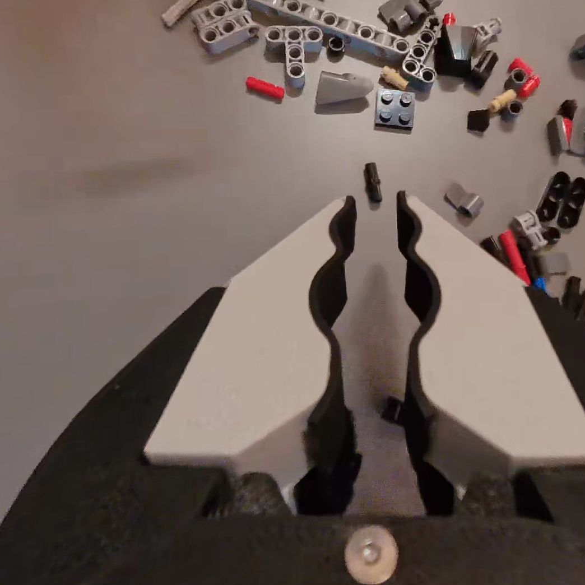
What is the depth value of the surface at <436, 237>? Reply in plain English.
The image puts the surface at <436, 237> at a depth of 10.4 centimeters.

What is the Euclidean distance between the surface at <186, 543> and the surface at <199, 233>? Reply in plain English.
A string stretched from the surface at <186, 543> to the surface at <199, 233> would measure 13.7 centimeters.

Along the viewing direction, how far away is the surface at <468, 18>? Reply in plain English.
The z-distance from the camera to the surface at <468, 18> is 18.1 centimeters.

